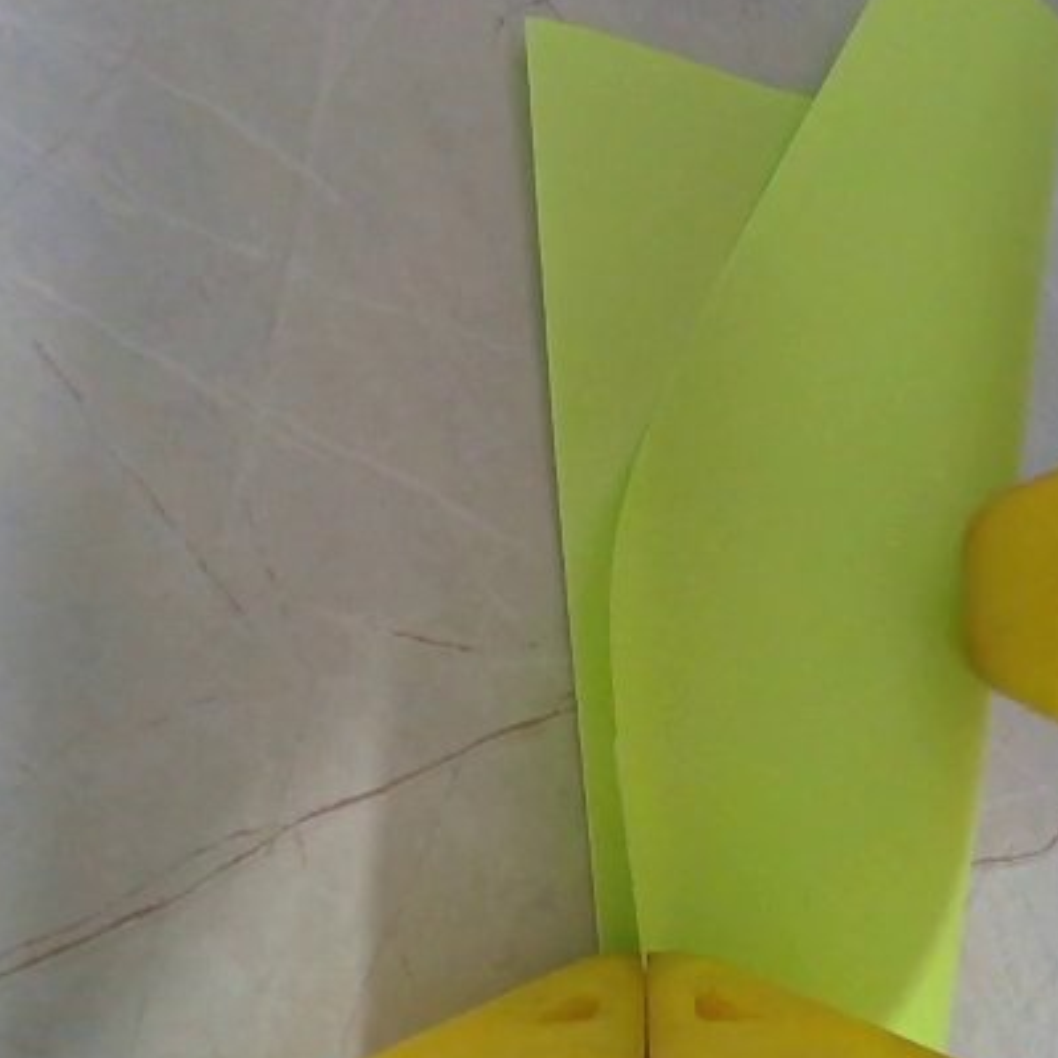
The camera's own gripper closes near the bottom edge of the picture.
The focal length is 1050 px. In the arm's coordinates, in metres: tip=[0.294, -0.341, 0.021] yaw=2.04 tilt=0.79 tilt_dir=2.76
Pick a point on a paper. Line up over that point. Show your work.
Paper: pixel (820, 377)
Where the gripper would land: (627, 1004)
Gap right in the image: about 0.021 m
Gap up in the image: about 0.060 m
Image right, in the arm's axes = (cos(yaw), sin(yaw)) = (cos(2.04), sin(2.04)) = (-0.452, 0.892)
Image up, in the arm's axes = (-sin(yaw), cos(yaw)) = (-0.892, -0.452)
Move = gap right * image right + gap up * image up = 0.021 * (-0.452, 0.892) + 0.060 * (-0.892, -0.452) = (-0.063, -0.008) m
Goal = tip + move = (0.294, -0.341) + (-0.063, -0.008) = (0.231, -0.349) m
Distance to move = sqrt((-0.063)^2 + (-0.008)^2) = 0.064 m
Lined up to begin with (within 0.02 m)? 0.064 >= 0.02, so no
